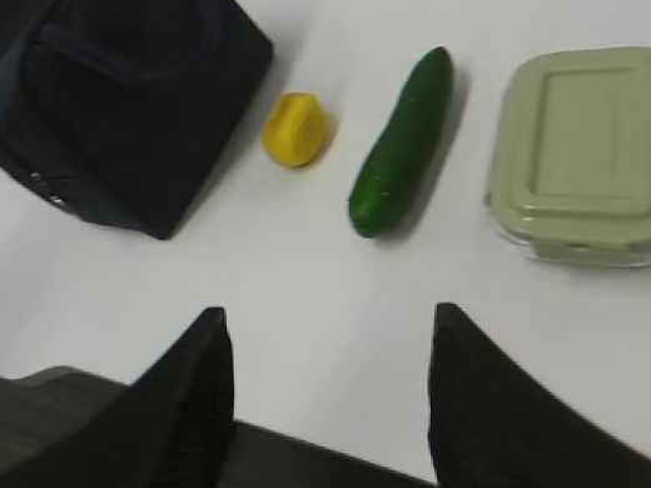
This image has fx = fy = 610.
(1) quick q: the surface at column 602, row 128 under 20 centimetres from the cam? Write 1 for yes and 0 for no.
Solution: 0
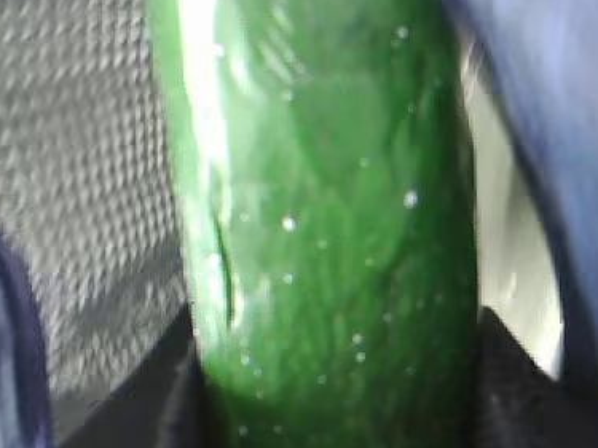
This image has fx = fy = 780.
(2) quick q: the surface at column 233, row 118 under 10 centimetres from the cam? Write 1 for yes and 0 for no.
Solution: 1
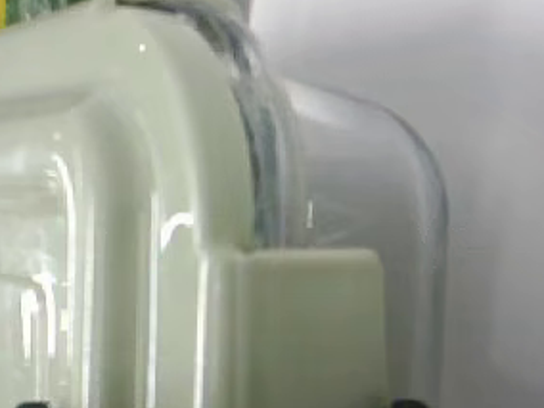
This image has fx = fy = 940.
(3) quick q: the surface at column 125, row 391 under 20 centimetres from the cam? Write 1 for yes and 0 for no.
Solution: 1
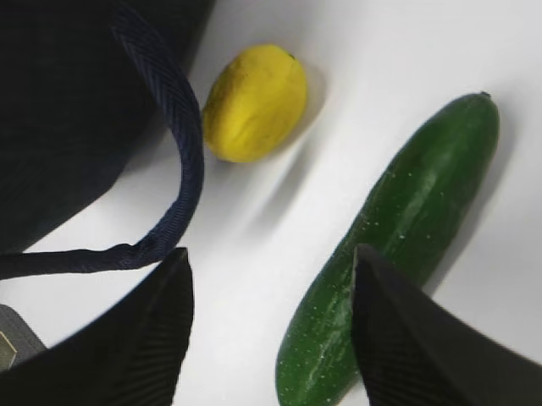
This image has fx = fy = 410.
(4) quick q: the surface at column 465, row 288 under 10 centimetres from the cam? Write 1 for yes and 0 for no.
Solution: 0
